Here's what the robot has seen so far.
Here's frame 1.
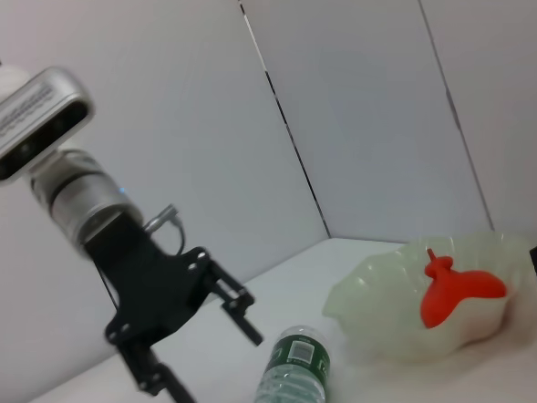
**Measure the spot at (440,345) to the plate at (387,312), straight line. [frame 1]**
Roughly 126 mm.

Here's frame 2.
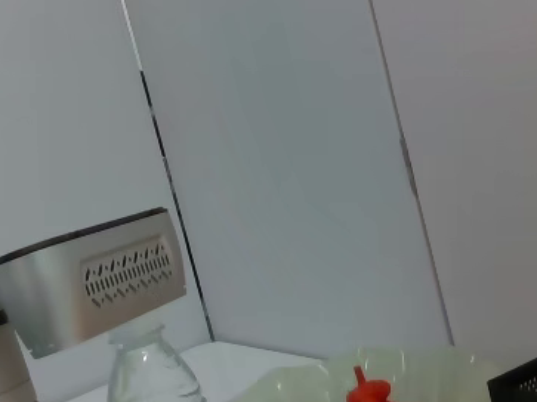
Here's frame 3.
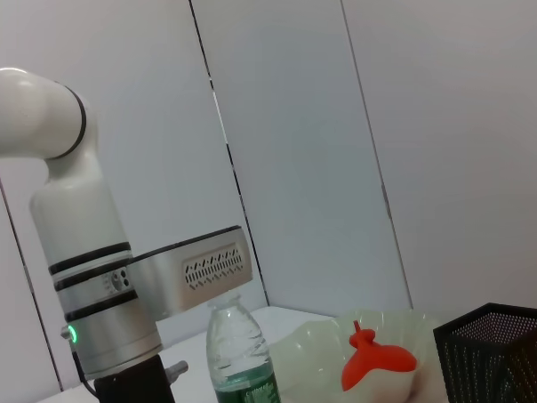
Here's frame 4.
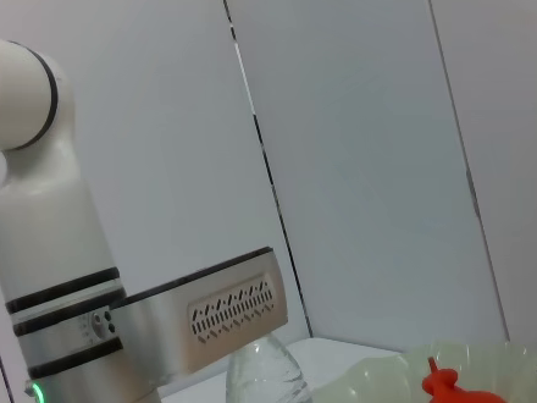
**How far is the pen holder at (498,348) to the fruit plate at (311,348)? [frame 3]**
Roughly 319 mm.

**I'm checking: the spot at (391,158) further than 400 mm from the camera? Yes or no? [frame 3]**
Yes.

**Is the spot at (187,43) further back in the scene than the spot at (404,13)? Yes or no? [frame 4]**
Yes.

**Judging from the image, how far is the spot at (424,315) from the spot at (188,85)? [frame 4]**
Roughly 448 mm.

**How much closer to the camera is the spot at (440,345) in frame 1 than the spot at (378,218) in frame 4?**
379 mm.

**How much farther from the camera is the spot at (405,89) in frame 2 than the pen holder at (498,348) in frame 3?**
321 mm.

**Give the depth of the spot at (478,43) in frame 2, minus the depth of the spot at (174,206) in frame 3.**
-371 mm.

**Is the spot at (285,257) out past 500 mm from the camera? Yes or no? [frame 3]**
Yes.

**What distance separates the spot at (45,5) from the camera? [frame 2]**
Roughly 986 mm.

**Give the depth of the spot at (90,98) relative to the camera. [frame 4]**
Roughly 966 mm.

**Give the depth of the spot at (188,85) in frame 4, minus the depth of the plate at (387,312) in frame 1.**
409 mm.

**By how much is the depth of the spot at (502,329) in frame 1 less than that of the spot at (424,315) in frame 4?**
320 mm.

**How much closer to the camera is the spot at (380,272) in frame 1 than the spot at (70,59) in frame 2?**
357 mm.

